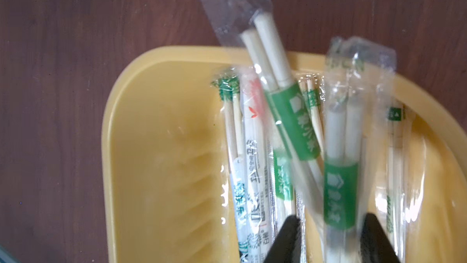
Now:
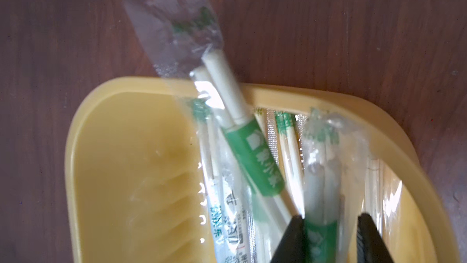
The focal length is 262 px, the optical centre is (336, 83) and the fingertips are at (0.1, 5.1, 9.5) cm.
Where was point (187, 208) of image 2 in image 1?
[208, 187]
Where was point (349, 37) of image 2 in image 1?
[375, 19]
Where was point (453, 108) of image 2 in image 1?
out of view
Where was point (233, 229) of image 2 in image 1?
[256, 206]
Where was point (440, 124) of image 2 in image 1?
[464, 104]
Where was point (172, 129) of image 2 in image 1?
[197, 108]
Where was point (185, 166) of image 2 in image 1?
[207, 146]
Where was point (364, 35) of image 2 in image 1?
[390, 16]
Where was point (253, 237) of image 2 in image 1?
[275, 215]
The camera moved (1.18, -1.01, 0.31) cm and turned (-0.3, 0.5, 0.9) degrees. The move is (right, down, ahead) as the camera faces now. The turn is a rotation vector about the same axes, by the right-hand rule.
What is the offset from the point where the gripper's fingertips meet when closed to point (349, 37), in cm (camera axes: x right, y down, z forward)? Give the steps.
Match in image 1: (375, 19)
Lens distortion: small
Corrected for the turn = (375, 19) rotated by (0.3, -0.5, -0.9) degrees = (372, 17)
Shift in x = 372 - 349 = 23 px
Pixels from centre = 372 - 336 = 36 px
Depth = (focal length × move right - pixels from centre × move ahead) / shift = (262 × 1.18 - 36 × 0.31) / 23 = (309.16 - 11.16) / 23 = 298 / 23 = 13.0 cm
Right of the camera ≈ 0.6 cm
Down from the camera ≈ -2.1 cm
Offset = (right, down, depth) - fingertips = (0.6, -2.1, 13.0) - (0.1, 5.1, 9.5) = (0.5, -7.2, 3.5) cm
Would closing now pinch that exact spot? no
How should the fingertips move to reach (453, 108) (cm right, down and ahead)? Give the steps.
Match in image 1: out of view, so can't triangulate
Depth ≈ 12.1 cm
Right of the camera = (x - centre x) × depth / focal length = (453 - 336) × 12.1 / 262 = 5.4 cm
Down from the camera = (y - centre y) × depth / focal length = (108 - 83) × 12.1 / 262 = 1.2 cm
Offset = (right, down, depth) - fingertips = (5.4, 1.2, 12.1) - (0.1, 5.1, 9.5) = (5.3, -3.9, 2.6) cm
Would closing now pinch that exact spot? no
